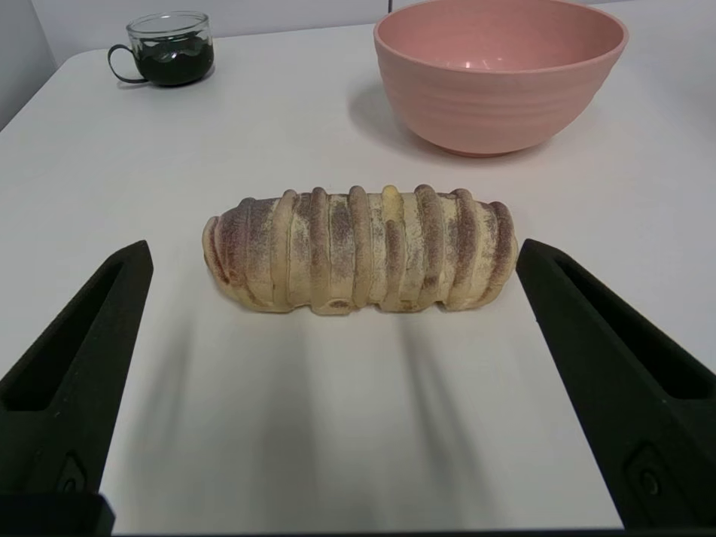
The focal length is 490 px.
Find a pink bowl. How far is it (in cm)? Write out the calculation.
Position in the image: (489, 85)
Edge pixels: (382, 77), (605, 77)
Size in the image = 605 - 382 = 223 px
True size ≈ 13.1 cm
Depth = focal length × true size / size in the image = 490 × 13.1 / 223 = 28.8 cm
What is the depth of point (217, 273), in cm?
23.9
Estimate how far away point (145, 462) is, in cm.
19.3
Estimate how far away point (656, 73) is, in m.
0.42
